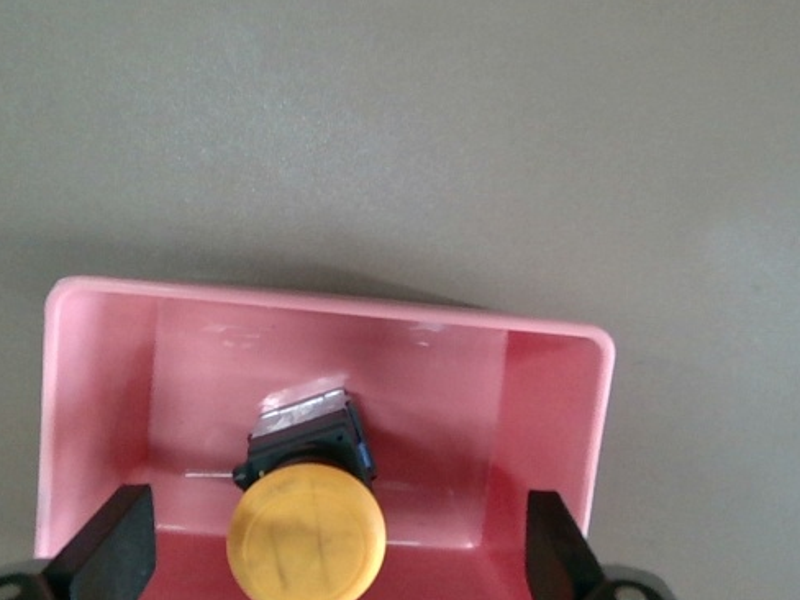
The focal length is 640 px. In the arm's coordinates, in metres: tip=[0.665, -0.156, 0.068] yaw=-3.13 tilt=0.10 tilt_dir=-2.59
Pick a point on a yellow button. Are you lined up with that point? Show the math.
Yellow button: pixel (309, 535)
Spot straight below the gripper: (345, 505)
Error right in the image ≈ -0.009 m
Error up in the image ≈ -0.002 m
Image right, in the arm's axes = (cos(yaw), sin(yaw)) = (cos(-3.13), sin(-3.13)) = (-1.000, -0.012)
Image up, in the arm's axes = (-sin(yaw), cos(yaw)) = (0.012, -1.000)
Move = error right · image right + error up · image up = -0.009 · (-1.000, -0.012) + (-0.002) · (0.012, -1.000) = (0.009, 0.002) m
New position = tip + move = (0.665, -0.156) + (0.009, 0.002) = (0.674, -0.154) m
Length of the move = √(0.009² + 0.002²) = 0.009 m
Lined up (within 0.02 m)? 0.009 < 0.02, so yes
